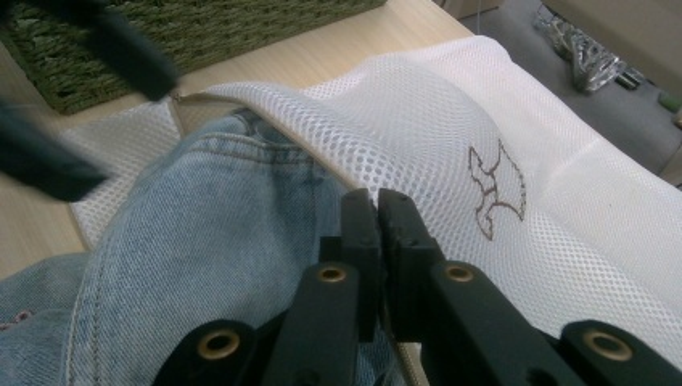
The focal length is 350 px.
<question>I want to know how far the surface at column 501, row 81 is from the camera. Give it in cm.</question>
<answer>38.0 cm</answer>
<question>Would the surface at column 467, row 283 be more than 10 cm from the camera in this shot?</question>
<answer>No</answer>
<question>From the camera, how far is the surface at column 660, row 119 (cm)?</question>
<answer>174.4 cm</answer>
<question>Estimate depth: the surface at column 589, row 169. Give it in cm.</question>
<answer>33.6 cm</answer>
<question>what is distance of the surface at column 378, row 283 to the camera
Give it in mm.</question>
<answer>79 mm</answer>
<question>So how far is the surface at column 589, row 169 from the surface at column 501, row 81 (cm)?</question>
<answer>12.7 cm</answer>
